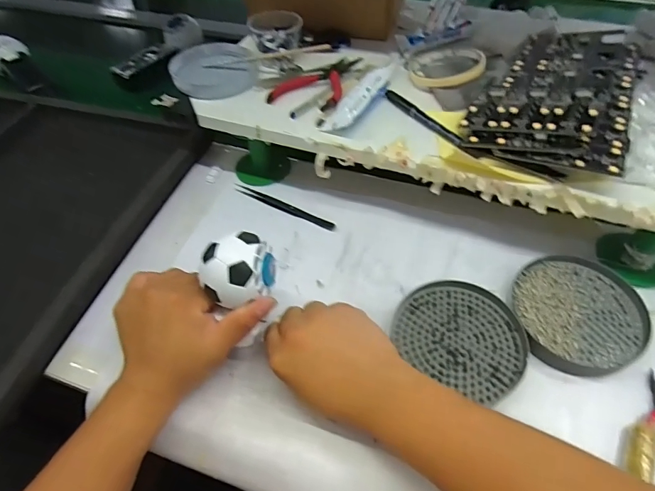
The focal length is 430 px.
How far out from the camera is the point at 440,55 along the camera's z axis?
529 mm

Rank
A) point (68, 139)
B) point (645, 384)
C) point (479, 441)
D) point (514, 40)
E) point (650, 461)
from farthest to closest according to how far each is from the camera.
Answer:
point (68, 139) → point (514, 40) → point (645, 384) → point (650, 461) → point (479, 441)

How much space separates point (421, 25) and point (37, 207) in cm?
68.7

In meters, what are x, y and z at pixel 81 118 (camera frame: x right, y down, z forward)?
(-0.438, -0.226, 0.758)

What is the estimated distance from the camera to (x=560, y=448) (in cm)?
23.5

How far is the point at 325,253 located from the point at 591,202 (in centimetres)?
24.8

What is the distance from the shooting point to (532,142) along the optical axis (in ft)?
1.242

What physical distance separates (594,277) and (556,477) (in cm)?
24.5

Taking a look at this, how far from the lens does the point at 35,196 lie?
719 mm

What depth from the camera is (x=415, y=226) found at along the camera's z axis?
465 mm

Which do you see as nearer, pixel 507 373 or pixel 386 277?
pixel 507 373

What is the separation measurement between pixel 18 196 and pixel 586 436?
0.808m

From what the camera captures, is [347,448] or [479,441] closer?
[479,441]

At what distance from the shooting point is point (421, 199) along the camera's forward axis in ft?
1.589

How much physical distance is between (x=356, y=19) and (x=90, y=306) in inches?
18.80

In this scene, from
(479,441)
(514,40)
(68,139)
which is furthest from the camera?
(68,139)

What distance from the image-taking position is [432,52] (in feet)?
1.762

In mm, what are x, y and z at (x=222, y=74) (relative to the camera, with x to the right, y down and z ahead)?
(-130, -211, 525)

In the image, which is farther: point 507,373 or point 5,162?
point 5,162

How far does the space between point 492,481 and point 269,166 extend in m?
0.400

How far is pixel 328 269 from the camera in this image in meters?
0.439

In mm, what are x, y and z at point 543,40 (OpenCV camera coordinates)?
(262, -250, 517)

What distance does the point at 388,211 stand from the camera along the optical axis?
48.2 centimetres
